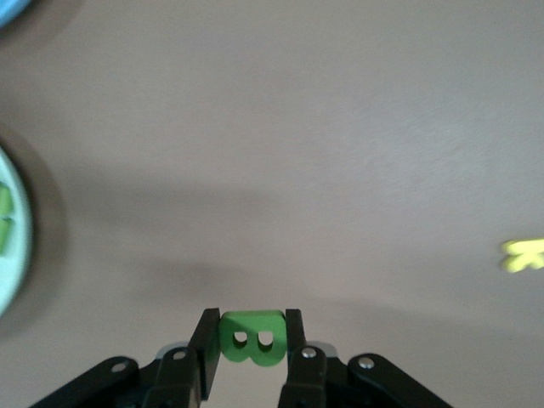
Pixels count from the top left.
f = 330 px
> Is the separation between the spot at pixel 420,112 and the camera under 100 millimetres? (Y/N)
N.
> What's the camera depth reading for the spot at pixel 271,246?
About 254 millimetres.
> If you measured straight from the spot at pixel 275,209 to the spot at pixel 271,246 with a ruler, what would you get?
About 28 millimetres.
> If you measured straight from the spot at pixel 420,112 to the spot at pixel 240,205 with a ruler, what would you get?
About 151 millimetres.
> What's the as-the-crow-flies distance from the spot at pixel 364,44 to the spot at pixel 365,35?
About 7 millimetres.
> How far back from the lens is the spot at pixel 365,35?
About 239 millimetres.
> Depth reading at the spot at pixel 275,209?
About 251 millimetres.
